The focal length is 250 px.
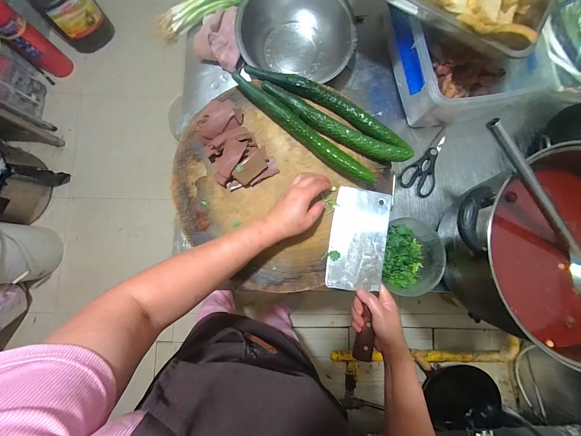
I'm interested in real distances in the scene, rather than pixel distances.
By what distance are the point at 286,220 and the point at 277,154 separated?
15.8 cm

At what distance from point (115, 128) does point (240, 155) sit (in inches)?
56.62

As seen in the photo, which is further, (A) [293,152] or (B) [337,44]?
(B) [337,44]

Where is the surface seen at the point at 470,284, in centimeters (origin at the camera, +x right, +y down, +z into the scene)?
(32.6, 12.0, 44.7)

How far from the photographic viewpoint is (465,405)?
3.827 feet

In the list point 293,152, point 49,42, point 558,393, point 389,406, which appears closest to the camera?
point 389,406

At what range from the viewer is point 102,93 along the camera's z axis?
1368 mm

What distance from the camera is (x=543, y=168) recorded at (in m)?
0.54

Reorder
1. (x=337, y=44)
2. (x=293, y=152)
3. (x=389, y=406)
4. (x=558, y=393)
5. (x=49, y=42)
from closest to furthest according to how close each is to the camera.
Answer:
(x=389, y=406) < (x=293, y=152) < (x=337, y=44) < (x=558, y=393) < (x=49, y=42)

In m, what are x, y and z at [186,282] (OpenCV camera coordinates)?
(-0.133, 0.083, 0.319)

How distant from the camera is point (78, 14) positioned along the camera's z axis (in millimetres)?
1195

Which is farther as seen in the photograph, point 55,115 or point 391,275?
point 55,115

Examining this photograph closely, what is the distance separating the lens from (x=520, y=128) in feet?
1.99

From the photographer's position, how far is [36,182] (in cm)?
117.9

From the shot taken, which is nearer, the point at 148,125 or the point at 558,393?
the point at 558,393

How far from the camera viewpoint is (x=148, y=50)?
56.60 inches

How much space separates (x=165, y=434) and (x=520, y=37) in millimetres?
706

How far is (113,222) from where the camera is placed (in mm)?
1265

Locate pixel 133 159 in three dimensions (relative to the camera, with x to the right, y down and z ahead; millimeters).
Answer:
(-965, -362, 1527)

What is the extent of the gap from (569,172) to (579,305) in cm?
25.6

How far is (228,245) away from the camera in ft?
1.16

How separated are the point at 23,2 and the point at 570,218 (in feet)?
7.15

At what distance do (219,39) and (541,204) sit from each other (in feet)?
2.29
